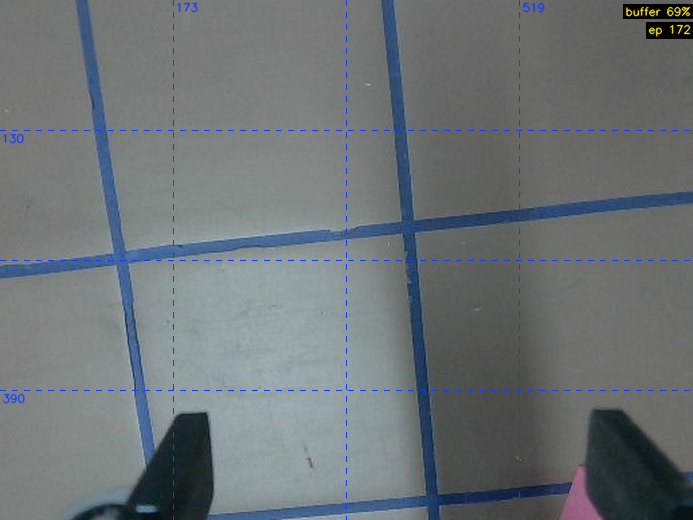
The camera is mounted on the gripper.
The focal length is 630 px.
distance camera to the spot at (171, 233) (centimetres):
52
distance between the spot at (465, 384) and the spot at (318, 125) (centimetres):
25
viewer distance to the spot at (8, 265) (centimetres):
53
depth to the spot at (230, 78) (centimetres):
50
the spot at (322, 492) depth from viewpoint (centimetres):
54
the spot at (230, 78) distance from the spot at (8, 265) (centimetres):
24
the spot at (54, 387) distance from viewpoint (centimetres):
54
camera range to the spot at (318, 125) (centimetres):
51
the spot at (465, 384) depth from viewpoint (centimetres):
53
